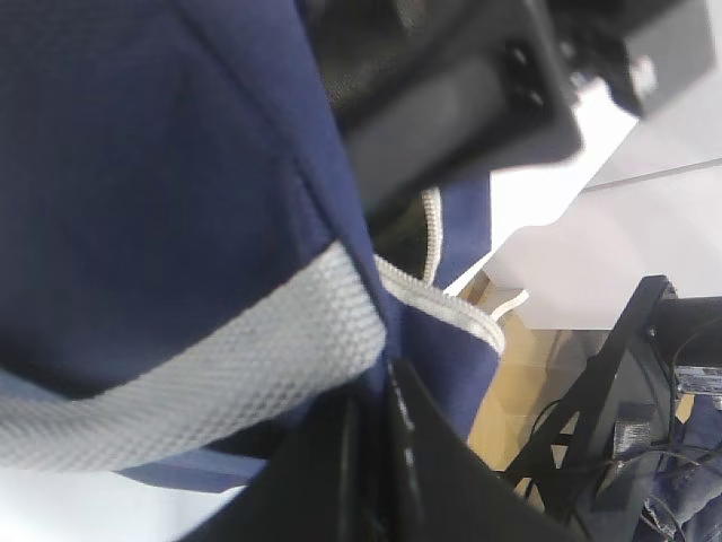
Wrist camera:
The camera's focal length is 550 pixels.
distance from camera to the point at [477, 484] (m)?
0.071
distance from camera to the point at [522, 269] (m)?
1.402
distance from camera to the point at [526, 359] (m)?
1.664
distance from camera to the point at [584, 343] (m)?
1.845
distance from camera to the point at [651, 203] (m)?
1.055
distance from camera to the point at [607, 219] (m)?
1.135
